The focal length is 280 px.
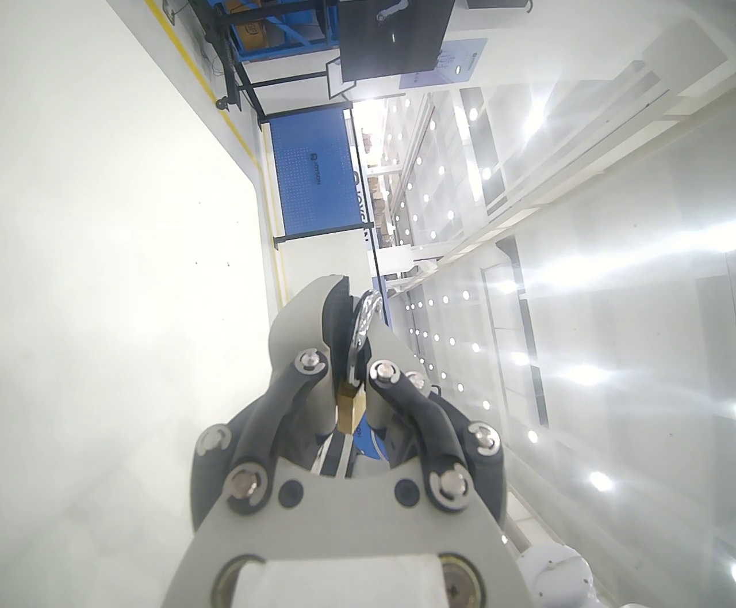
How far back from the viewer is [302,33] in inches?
87.96

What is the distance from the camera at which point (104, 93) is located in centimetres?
23.4

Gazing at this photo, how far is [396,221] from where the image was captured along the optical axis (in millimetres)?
6786

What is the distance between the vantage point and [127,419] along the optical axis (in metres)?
0.232

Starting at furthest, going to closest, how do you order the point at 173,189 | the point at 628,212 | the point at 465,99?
the point at 465,99 > the point at 628,212 > the point at 173,189

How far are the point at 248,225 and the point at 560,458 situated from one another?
16.348 ft

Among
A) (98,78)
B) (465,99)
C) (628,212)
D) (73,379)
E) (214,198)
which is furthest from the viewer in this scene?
(465,99)

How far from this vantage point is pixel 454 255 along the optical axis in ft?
17.740

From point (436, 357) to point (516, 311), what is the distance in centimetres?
345.3

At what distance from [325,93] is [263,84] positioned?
0.792 meters

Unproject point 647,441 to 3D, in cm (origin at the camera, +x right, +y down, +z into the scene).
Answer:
(293.0, 139.3, 252.2)

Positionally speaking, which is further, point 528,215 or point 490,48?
point 528,215

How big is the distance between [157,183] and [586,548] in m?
5.584

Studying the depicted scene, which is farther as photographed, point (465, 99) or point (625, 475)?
point (465, 99)

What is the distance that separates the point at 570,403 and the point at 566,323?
1053 mm

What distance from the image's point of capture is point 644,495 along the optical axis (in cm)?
255.2

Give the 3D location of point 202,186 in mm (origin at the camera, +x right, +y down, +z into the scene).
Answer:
(-240, -180, 415)

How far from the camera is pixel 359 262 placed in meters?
3.159

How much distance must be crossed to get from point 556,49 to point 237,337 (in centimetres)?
409.4

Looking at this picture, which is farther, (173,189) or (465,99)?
(465,99)

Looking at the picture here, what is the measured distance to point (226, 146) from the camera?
2166mm

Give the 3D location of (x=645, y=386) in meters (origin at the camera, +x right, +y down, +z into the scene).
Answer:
(2.843, 0.820, 2.508)

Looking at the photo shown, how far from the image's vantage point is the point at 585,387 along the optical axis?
3.204 meters
